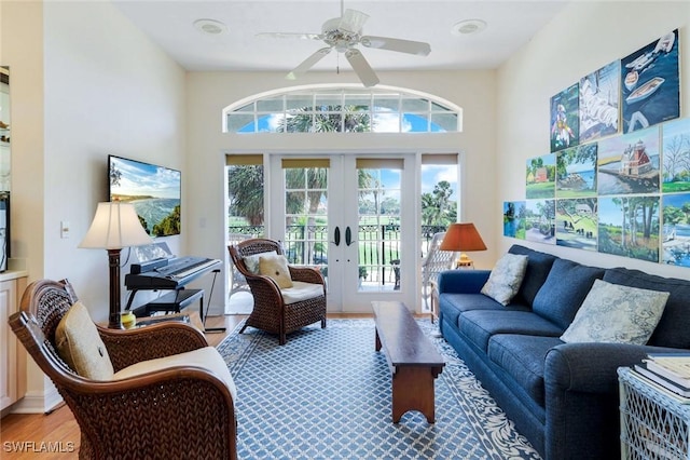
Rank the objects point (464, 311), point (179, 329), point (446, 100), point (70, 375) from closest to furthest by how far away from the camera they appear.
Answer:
1. point (70, 375)
2. point (179, 329)
3. point (464, 311)
4. point (446, 100)

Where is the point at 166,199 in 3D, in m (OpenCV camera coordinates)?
(-1.96, -0.34, 3.88)

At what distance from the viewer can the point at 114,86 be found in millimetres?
3164

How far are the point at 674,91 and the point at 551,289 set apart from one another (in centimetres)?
149

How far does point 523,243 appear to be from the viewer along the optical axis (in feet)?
12.9

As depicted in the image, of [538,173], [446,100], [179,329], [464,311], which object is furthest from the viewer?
[446,100]

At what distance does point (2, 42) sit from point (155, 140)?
1545 mm

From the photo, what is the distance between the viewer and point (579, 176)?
9.75 ft

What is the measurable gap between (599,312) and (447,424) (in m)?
1.13

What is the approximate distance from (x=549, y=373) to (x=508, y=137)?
3.30m

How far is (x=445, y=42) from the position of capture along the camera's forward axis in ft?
12.4

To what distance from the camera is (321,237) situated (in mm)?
4816

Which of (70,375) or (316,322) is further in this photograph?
(316,322)

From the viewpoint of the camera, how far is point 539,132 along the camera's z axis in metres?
3.61

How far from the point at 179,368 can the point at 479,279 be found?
2.95 m

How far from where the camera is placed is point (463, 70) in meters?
4.59

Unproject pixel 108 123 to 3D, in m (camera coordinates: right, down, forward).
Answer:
(-2.04, -0.92, 3.06)

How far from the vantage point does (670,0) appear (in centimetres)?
219

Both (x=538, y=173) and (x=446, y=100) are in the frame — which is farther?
(x=446, y=100)

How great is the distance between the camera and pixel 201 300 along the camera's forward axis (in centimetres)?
389

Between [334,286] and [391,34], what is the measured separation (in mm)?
3084

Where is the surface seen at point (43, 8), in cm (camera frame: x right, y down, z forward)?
(-201, -148, 236)

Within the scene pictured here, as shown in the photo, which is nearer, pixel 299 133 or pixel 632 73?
pixel 632 73
